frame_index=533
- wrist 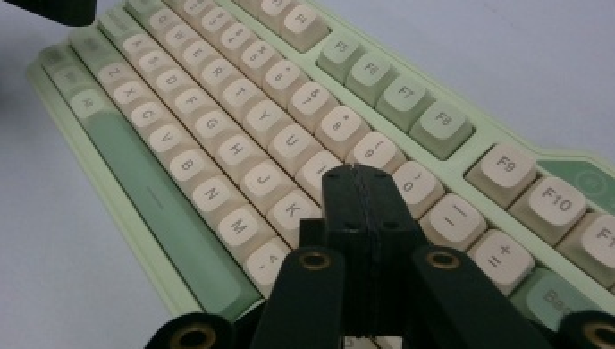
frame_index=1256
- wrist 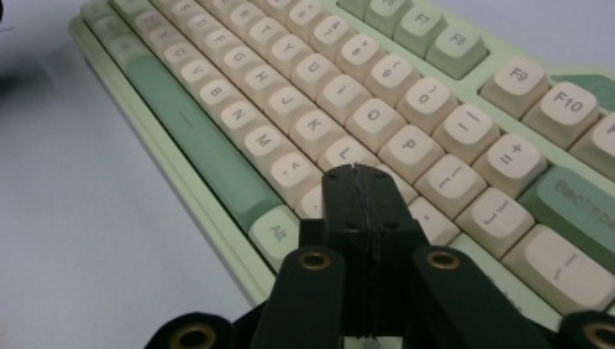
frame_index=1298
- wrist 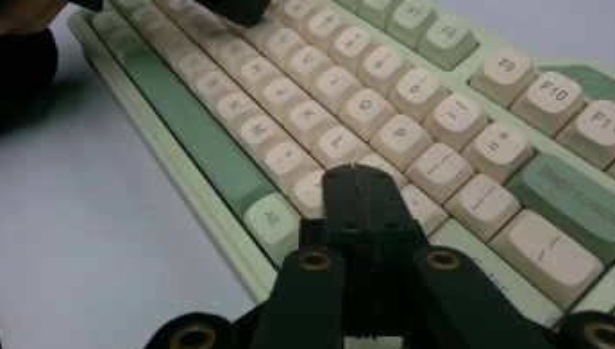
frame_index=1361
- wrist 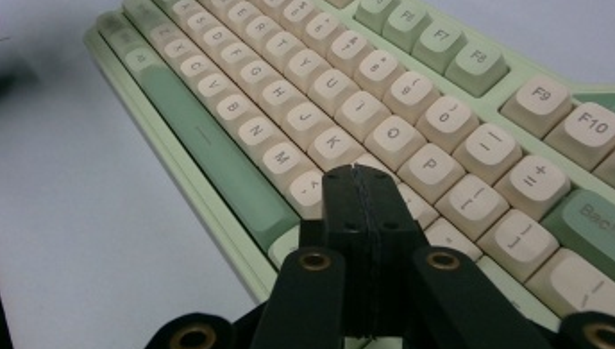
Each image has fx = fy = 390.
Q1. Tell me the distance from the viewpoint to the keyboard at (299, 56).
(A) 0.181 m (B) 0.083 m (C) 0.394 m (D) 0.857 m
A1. (A)

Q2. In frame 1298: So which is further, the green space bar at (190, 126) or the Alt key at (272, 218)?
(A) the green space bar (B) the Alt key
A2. (A)

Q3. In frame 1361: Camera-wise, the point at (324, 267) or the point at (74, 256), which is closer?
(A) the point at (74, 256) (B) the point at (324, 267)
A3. (B)

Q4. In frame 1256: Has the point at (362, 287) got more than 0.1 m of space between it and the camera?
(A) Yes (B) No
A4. (B)

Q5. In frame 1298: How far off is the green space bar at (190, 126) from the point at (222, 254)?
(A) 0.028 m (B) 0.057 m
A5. (B)

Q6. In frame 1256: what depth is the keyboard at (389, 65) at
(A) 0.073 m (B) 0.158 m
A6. (B)

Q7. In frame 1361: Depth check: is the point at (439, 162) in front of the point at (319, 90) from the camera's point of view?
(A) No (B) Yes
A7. (B)

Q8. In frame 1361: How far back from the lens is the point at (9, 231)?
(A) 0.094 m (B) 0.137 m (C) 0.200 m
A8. (C)

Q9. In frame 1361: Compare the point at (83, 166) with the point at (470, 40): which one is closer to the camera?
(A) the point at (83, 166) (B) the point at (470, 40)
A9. (B)

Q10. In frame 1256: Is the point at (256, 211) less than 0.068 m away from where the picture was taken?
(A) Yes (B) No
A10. (B)

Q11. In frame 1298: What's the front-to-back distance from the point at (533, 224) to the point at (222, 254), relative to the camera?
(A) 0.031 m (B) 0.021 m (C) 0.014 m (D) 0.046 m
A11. (D)

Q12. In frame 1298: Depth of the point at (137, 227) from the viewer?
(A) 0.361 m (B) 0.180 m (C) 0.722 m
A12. (B)

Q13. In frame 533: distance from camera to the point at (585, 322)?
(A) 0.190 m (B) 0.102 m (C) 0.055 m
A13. (C)

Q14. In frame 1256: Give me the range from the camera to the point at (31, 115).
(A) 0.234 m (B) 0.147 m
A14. (A)

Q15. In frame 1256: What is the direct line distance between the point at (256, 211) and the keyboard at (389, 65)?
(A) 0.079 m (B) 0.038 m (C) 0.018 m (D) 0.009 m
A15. (A)

